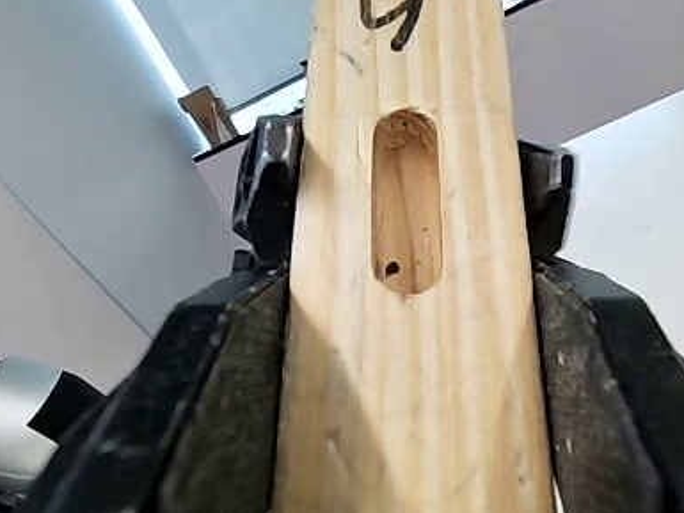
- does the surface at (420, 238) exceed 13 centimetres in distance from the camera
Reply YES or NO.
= NO.
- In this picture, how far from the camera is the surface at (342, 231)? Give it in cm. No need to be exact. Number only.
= 9
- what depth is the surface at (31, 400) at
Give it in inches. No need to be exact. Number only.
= 12
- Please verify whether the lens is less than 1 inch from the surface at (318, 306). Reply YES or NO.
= NO.
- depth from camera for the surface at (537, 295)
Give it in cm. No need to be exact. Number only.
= 8
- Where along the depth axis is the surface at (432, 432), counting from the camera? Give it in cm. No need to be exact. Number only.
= 7
